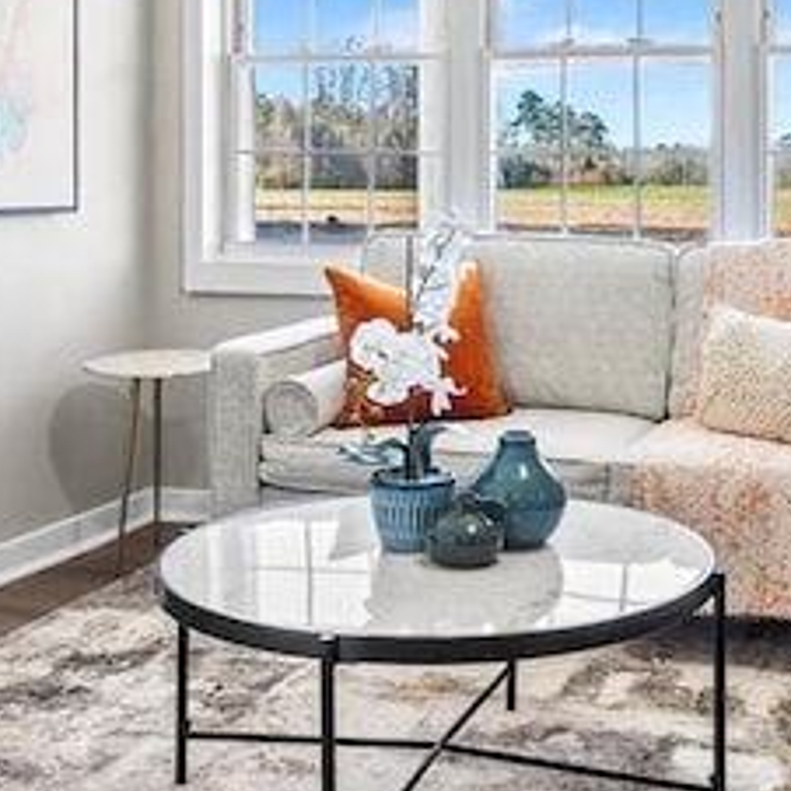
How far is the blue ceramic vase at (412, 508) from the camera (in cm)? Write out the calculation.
Endpoints: (367, 493), (457, 493)
Physical span ~ 15.0 cm
Span in pixels = 457 - 367 = 90 px
Focal length ~ 1450 px
Depth = focal length * physical span / span in pixels = 1450 * 15.0 / 90 = 241.7 cm
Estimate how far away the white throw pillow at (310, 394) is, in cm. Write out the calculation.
Endpoints: (262, 417), (346, 390)
Physical span ~ 21.5 cm
Span in pixels = sqrt((346 - 262)**2 + (417 - 390)**2) = 88 px
Depth = focal length * physical span / span in pixels = 1450 * 21.5 / 88 = 354.3 cm
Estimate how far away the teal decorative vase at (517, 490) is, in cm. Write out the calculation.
Endpoints: (496, 441), (557, 529)
Physical span ~ 18.2 cm
Span in pixels = sqrt((557 - 496)**2 + (529 - 441)**2) = 107 px
Depth = focal length * physical span / span in pixels = 1450 * 18.2 / 107 = 246.6 cm
